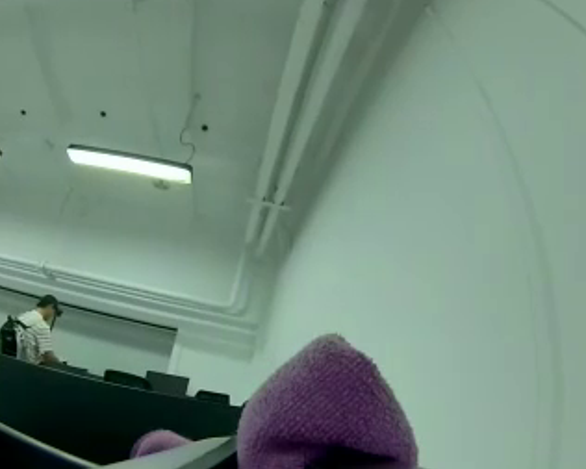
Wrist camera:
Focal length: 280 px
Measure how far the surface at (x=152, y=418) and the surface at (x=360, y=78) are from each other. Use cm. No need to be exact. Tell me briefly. About 232 centimetres apart.
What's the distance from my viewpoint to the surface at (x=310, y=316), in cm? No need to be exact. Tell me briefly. About 176 centimetres.
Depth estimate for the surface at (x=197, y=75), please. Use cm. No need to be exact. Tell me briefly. Maybe 223 centimetres.
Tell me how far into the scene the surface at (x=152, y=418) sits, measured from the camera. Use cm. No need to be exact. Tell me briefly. 43 centimetres.
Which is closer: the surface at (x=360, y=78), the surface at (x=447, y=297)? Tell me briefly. Closer: the surface at (x=447, y=297)
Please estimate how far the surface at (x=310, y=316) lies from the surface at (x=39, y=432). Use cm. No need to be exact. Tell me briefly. I get 158 centimetres.
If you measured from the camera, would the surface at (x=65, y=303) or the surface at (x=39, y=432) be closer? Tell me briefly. the surface at (x=39, y=432)
